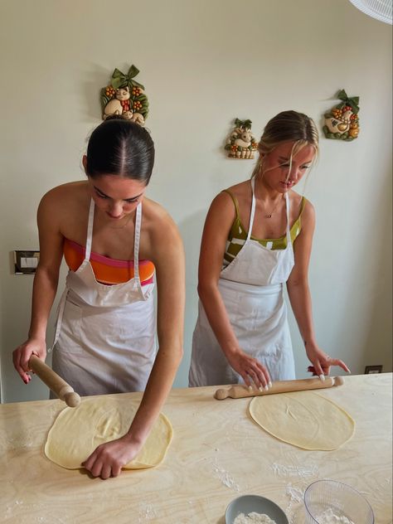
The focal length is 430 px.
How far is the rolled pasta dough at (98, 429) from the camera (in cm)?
98.7
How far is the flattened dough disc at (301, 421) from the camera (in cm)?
111.2
